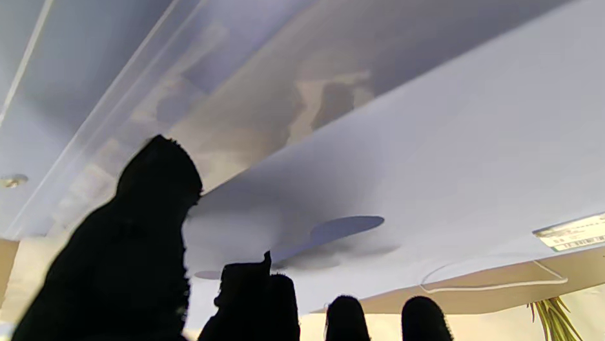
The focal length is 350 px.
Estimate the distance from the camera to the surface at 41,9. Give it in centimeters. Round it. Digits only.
9
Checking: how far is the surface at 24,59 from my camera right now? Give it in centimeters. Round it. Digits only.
10
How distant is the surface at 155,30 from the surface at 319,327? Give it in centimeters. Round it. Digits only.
46
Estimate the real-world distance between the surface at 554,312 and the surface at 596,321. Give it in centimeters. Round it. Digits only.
7
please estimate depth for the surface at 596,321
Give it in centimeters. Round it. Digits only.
56
